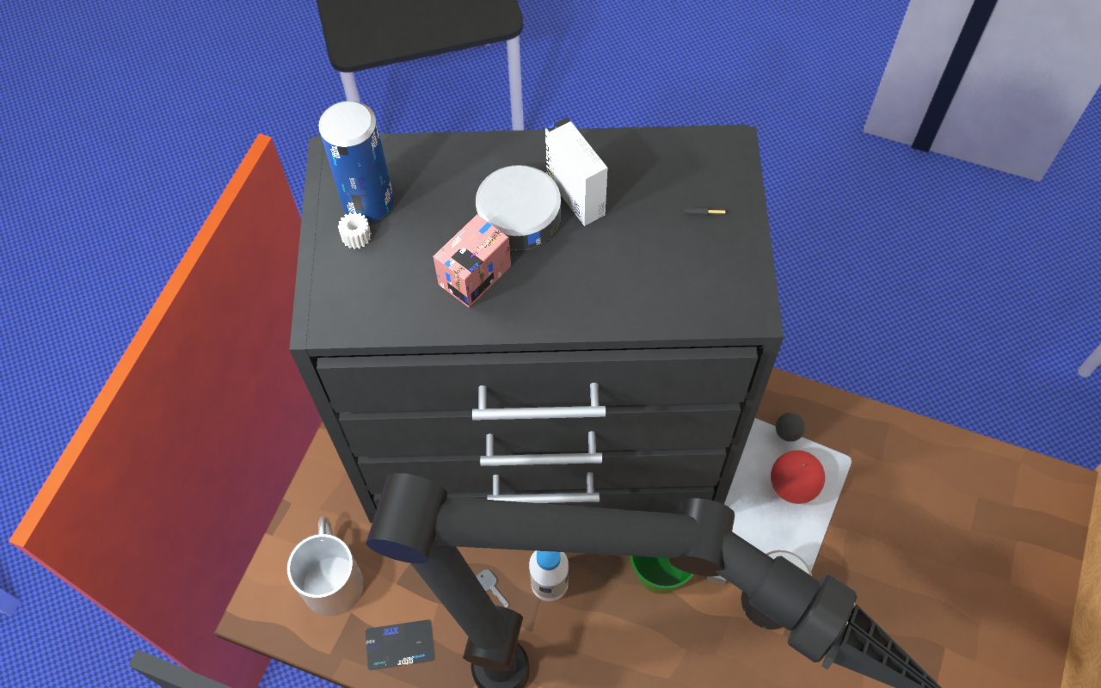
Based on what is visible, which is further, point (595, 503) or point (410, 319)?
point (595, 503)

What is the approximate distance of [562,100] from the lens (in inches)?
120.07

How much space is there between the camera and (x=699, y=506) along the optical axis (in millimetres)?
1130

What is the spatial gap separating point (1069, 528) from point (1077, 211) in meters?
1.560

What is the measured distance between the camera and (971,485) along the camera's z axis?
62.37 inches

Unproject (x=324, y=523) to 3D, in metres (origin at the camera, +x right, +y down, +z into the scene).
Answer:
(-0.291, 0.231, 1.490)

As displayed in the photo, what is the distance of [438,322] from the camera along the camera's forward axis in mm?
1125

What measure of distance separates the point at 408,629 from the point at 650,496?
361 millimetres

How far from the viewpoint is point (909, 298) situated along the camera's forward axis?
9.053 feet

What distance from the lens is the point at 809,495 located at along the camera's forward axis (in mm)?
1528

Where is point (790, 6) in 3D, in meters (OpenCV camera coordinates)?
(0.664, -0.932, 3.191)

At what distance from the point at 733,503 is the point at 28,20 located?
2.601m

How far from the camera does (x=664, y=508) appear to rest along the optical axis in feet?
4.948

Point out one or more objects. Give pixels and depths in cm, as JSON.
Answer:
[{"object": "can", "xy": [357, 159], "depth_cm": 108.2}, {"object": "box", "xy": [472, 261], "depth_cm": 109.2}]

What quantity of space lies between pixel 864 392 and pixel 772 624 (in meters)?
1.282

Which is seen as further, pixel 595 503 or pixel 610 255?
pixel 595 503

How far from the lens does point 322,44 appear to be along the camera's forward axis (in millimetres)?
3149

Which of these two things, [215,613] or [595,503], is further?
[215,613]
